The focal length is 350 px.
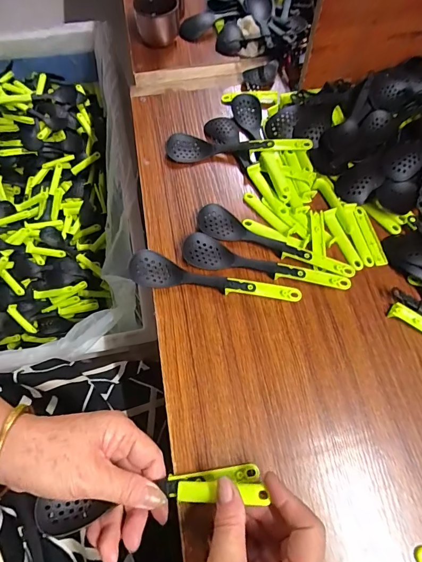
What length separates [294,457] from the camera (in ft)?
1.019

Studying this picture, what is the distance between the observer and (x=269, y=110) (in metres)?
0.486

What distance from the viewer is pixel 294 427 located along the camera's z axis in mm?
321

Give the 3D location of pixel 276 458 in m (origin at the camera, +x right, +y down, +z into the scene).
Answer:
(0.057, 0.155, 0.309)

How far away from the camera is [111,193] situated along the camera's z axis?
71.3 centimetres

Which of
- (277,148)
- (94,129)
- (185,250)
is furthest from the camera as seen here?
(94,129)

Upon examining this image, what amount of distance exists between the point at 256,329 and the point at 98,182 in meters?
0.654

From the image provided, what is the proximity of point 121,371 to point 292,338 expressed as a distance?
0.826ft

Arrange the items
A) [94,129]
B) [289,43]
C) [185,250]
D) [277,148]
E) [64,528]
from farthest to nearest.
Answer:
1. [94,129]
2. [289,43]
3. [277,148]
4. [185,250]
5. [64,528]

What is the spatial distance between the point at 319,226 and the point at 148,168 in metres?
0.222

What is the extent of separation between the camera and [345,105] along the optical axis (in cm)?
47.4

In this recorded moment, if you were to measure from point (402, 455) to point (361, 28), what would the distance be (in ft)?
1.566

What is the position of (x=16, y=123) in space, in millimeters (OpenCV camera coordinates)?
(-445, -360, 810)

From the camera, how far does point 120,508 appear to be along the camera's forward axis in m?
0.287

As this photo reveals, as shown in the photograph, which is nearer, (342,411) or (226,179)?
(342,411)

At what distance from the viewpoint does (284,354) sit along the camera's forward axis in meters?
0.349

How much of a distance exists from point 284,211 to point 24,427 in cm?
32.9

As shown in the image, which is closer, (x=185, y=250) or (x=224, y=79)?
(x=185, y=250)

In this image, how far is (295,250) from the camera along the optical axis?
0.386 metres

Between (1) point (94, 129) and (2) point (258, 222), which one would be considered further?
(1) point (94, 129)

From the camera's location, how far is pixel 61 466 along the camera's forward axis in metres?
0.254

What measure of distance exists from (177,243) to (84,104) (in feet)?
2.243

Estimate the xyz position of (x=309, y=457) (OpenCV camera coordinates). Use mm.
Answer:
(87, 155, 311)
